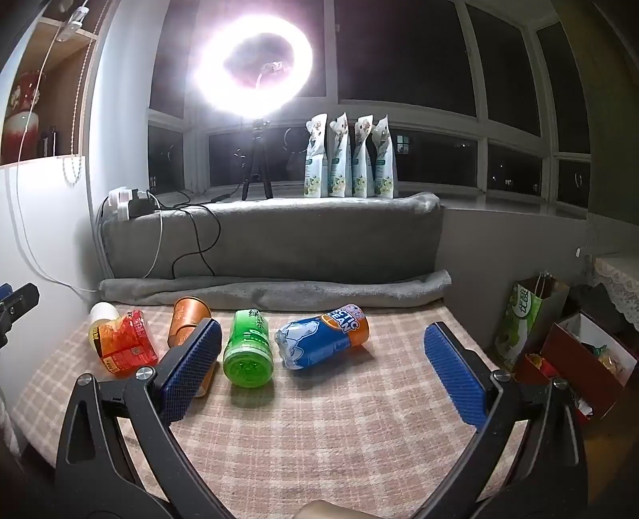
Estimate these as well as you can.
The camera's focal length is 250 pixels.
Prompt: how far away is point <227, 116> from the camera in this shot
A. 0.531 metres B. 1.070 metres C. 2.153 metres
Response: B. 1.070 metres

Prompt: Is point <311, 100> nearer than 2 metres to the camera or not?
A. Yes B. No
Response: A. Yes

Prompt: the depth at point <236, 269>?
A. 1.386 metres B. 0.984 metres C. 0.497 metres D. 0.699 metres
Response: C. 0.497 metres

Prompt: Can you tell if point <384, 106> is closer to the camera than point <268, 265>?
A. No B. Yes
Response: A. No

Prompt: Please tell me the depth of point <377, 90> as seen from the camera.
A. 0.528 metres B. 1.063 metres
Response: B. 1.063 metres

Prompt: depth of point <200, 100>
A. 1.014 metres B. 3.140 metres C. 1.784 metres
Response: A. 1.014 metres

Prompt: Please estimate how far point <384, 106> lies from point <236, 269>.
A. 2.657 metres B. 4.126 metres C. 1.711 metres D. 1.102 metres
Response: D. 1.102 metres

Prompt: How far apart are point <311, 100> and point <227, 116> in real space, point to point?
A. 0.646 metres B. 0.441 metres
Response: B. 0.441 metres

